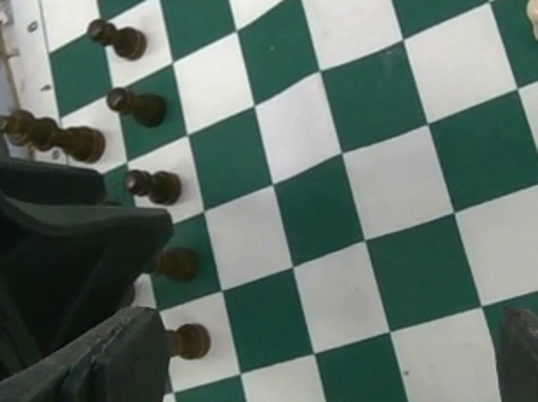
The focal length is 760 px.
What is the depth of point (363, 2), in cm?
31.3
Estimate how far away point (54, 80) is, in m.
0.387
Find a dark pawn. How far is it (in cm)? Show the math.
Pixel: (132, 103)
Endpoints: (108, 101), (164, 113)
Apparent span = √((164 - 108)² + (113 - 101)²) = 57 px
Physical span ≈ 2.6 cm
Depth = focal length × physical span / apparent span = 760 × 2.6 / 57 = 34.7 cm
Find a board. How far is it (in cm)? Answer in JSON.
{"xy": [389, 167], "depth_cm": 30.2}
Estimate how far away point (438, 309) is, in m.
0.288
